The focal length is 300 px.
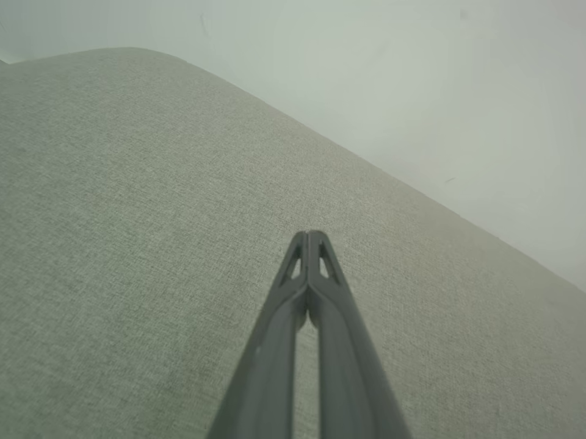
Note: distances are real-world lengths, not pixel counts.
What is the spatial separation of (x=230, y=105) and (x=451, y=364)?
1.204 ft

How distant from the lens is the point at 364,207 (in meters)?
0.32

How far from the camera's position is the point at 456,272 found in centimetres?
30.7

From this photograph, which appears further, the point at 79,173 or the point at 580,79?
the point at 580,79

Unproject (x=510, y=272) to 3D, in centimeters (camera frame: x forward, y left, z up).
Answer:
(38.0, -29.3, -7.2)

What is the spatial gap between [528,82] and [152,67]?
61.3 cm

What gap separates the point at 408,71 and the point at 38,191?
1.878 ft

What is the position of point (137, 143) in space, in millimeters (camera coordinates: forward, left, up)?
(250, 128, 63)

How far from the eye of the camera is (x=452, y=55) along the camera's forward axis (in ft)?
1.69

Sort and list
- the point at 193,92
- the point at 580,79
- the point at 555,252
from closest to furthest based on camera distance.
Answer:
1. the point at 193,92
2. the point at 580,79
3. the point at 555,252

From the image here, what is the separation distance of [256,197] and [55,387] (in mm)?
177

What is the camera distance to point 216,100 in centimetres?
37.7

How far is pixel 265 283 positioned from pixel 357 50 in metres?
0.51

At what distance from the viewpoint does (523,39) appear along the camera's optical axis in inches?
18.81

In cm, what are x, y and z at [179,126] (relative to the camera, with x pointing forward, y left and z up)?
(29.3, 10.9, 9.0)

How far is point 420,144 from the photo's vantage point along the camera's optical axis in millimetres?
603

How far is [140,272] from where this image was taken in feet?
0.57

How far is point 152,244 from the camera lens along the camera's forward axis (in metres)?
0.19

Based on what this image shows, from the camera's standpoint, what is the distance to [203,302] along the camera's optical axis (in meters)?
0.18

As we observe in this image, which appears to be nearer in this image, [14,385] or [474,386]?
[14,385]

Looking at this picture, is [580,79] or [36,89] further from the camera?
[580,79]

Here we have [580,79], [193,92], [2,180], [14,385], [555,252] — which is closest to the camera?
[14,385]

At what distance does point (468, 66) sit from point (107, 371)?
64.9 cm
